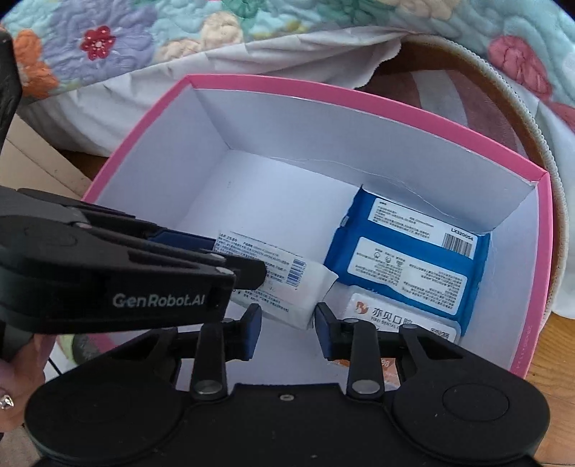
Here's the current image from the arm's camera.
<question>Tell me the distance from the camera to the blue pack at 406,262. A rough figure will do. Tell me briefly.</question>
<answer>The depth is 18 centimetres.</answer>
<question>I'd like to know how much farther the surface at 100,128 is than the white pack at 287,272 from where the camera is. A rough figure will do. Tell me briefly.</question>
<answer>It's 12 centimetres deeper.</answer>
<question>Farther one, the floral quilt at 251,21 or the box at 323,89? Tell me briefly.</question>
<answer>My answer is the floral quilt.</answer>
